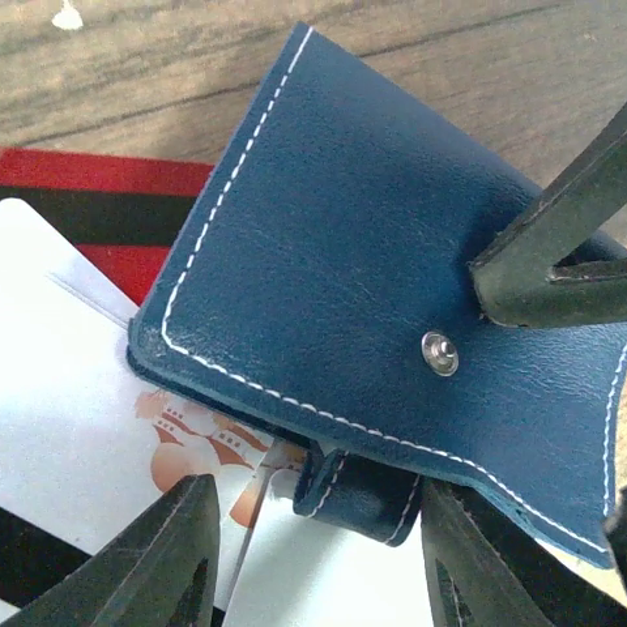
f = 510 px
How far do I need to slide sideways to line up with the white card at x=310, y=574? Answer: It comes to 0.2 cm to the left.
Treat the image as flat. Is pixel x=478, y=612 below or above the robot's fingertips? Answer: Pixel x=478, y=612 appears below the robot's fingertips in the image.
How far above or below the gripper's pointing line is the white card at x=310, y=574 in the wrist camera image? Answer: Offset is 2.2 cm down.
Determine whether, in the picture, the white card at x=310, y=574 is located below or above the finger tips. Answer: The white card at x=310, y=574 appears below the finger tips in the picture.
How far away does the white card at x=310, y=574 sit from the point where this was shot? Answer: The depth is 10.6 cm.
